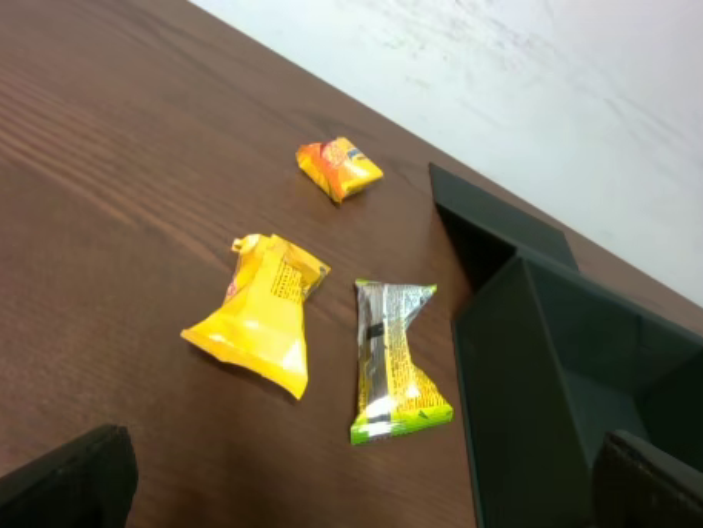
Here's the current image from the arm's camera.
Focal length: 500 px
can u tell if the yellow packet at column 253, row 333 is left or right of gripper
left
distance from camera to the yellow packet at column 253, row 333 (centimetres)? Leave out the unit.
24.9
